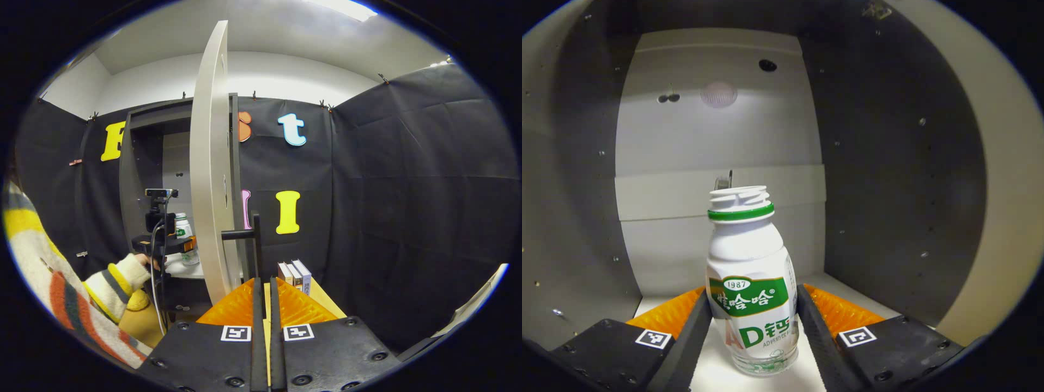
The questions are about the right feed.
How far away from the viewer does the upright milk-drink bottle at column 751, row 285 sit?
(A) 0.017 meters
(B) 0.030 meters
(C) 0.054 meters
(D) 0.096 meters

(D)

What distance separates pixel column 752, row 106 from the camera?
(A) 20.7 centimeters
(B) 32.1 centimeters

(B)

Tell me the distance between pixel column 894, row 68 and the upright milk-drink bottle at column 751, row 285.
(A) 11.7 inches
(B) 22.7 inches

(A)

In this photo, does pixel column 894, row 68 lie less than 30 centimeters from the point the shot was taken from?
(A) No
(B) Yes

(B)

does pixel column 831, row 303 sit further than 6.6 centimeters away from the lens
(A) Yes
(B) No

(A)

